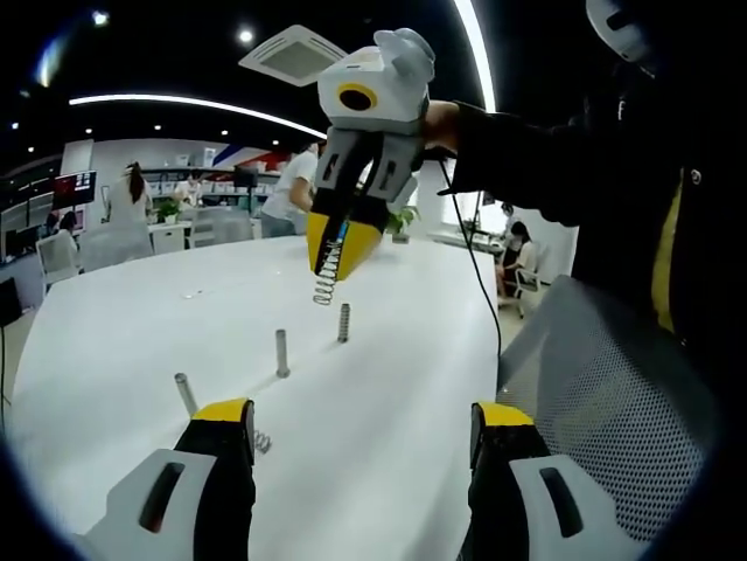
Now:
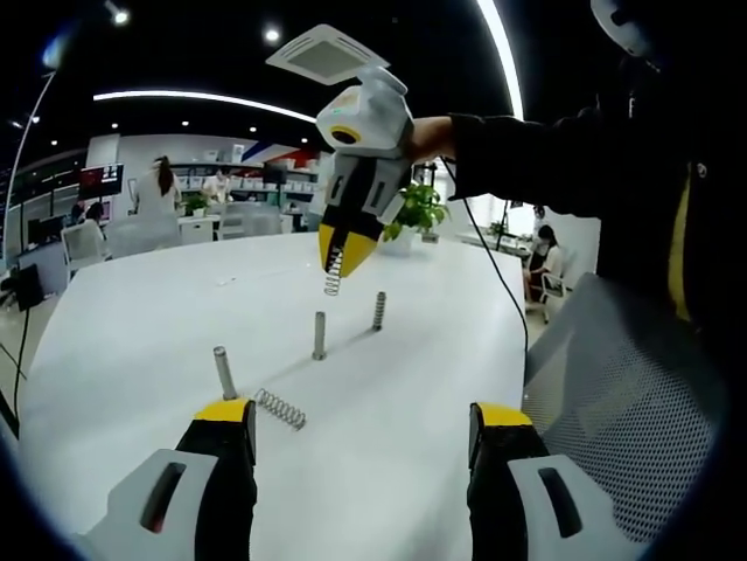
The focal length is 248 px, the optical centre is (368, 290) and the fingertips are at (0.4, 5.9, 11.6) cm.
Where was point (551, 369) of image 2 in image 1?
[524, 375]
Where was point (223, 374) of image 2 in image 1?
[187, 400]
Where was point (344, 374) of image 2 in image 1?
[312, 390]
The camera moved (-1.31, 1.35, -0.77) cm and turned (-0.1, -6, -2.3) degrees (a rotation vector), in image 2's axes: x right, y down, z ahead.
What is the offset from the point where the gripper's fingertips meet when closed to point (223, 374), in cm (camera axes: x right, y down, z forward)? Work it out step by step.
In image 1: (187, 400)
Lens distortion: too large to triangulate
Depth: about 18.2 cm
Right of the camera: about -12.7 cm
Down from the camera: about 7.4 cm
From the fingertips = (right, down, depth) - fingertips = (-12.7, 7.4, 18.2) - (0.4, 5.9, 11.6) = (-13.1, 1.5, 6.6) cm
Between the fingers? no
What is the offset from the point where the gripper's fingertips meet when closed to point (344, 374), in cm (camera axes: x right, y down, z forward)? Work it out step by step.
In image 1: (312, 390)
Lens distortion: too large to triangulate
Depth: about 26.4 cm
Right of the camera: about -2.6 cm
Down from the camera: about 9.4 cm
From the fingertips = (right, down, depth) - fingertips = (-2.6, 9.4, 26.4) - (0.4, 5.9, 11.6) = (-3.0, 3.5, 14.8) cm
Between the fingers? no
